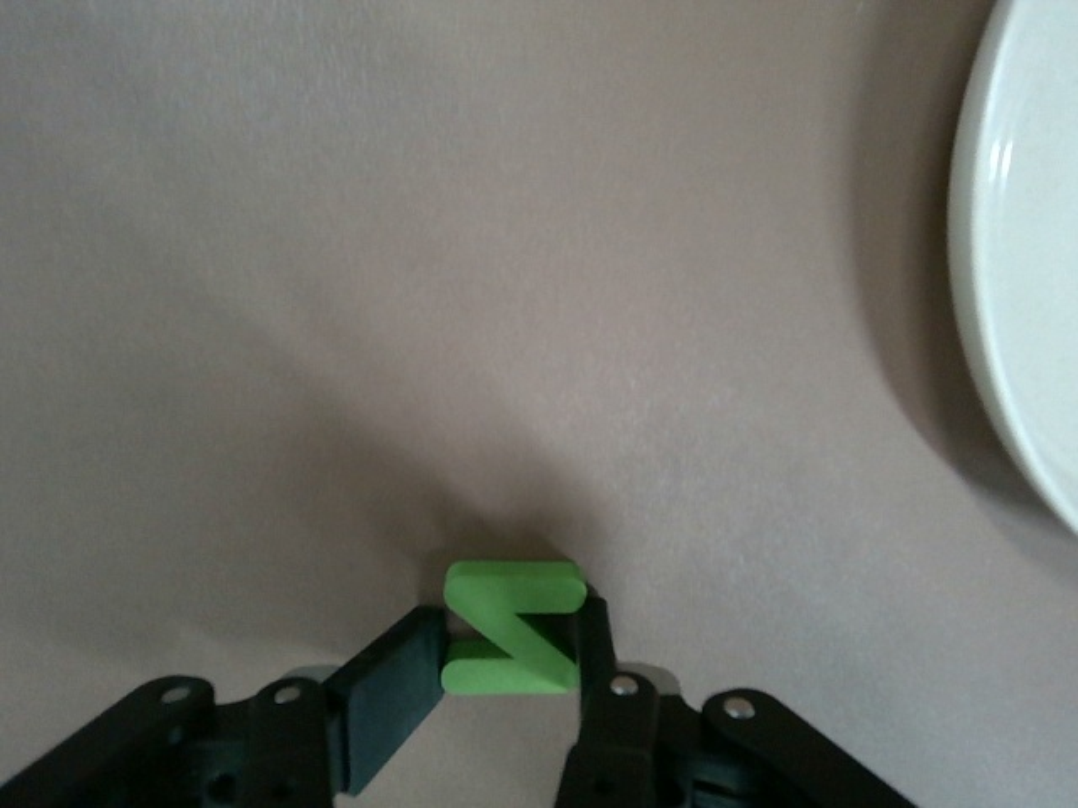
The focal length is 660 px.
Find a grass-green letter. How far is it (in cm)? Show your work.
Pixel: (511, 630)
Edge pixels: (514, 561), (514, 692)
Size in the image = 692 - 561 = 131 px
Real size ≈ 3.1 cm
Distance = focal length · real size / size in the image = 660 · 3.1 / 131 = 15.6 cm
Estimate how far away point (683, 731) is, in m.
0.11
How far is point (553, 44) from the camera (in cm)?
13.2
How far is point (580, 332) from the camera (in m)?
0.14
